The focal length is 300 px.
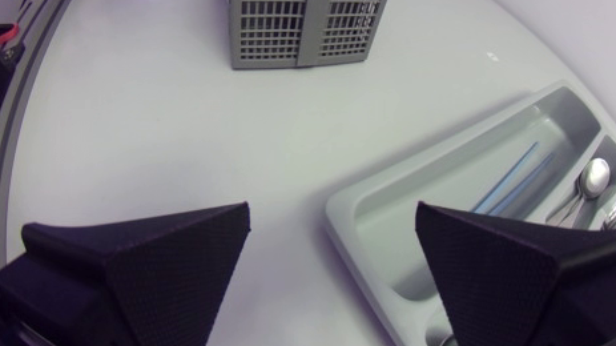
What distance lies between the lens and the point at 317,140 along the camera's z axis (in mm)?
242

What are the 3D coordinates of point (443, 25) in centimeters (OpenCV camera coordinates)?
(20.8, -22.4, 39.3)

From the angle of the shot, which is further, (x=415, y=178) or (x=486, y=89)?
(x=486, y=89)

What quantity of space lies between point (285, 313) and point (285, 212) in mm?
69

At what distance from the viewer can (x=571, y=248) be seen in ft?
0.130

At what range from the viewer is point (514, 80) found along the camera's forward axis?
13.53 inches

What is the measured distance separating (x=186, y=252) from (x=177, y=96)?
218 mm

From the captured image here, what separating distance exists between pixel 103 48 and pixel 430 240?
14.58 inches

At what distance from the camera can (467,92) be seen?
0.308 meters

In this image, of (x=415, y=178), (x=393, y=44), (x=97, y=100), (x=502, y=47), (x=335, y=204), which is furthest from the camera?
(x=502, y=47)

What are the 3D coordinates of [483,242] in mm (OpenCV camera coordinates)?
(42, 18, 63)

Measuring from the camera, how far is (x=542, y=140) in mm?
280

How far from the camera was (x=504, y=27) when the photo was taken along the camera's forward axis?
0.450 m

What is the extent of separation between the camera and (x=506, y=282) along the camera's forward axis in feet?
0.175

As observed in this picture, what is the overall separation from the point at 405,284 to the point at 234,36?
235mm

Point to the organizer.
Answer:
(455, 196)

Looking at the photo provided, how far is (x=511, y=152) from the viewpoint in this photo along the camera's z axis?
26.2 centimetres

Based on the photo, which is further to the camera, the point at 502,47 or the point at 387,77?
the point at 502,47
